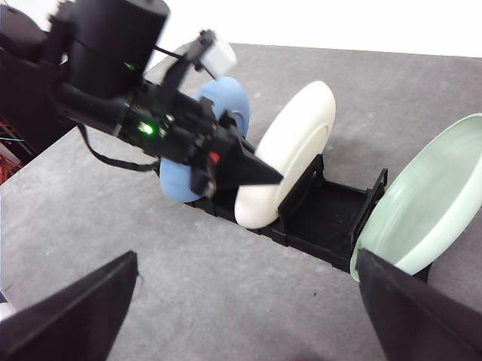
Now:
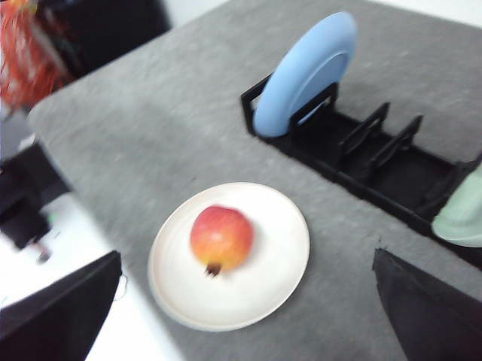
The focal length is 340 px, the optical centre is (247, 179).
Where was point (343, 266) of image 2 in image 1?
[277, 324]
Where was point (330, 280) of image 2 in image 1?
[265, 343]
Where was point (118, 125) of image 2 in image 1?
[47, 219]
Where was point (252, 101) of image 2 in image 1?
hidden
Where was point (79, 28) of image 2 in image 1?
[17, 119]
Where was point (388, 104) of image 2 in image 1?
hidden
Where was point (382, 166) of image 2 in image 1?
[302, 207]
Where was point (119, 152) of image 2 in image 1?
[49, 248]
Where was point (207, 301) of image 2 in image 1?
out of view
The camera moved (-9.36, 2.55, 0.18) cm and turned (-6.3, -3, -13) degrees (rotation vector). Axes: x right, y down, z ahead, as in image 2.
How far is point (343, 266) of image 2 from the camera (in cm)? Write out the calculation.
Match in image 1: (277, 324)
Lens distortion: small
Corrected for the turn = (277, 324) rotated by (6.3, 3, 13) degrees = (265, 287)
Shift in x = 265 − 343 = -78 px
Pixels from centre = 265 − 247 = 18 px
Depth = (focal length × move right − pixels from centre × move ahead) ÷ shift = (340 × (-9.36) − 18 × 0.18) ÷ (-78) = (-3182.4 − 3.24) ÷ (-78) = -3185.64 ÷ (-78) = 40.8 cm
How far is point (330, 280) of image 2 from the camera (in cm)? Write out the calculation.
Match in image 1: (265, 343)
Lens distortion: small
Corrected for the turn = (265, 343) rotated by (6.3, 3, 13) degrees = (250, 301)
Shift in x = 250 − 330 = -80 px
Pixels from centre = 250 − 247 = 3 px
Depth = (focal length × move right − pixels from centre × move ahead) ÷ shift = (340 × (-9.36) − 3 × 0.18) ÷ (-80) = (-3182.4 − 0.54) ÷ (-80) = -3182.94 ÷ (-80) = 39.8 cm
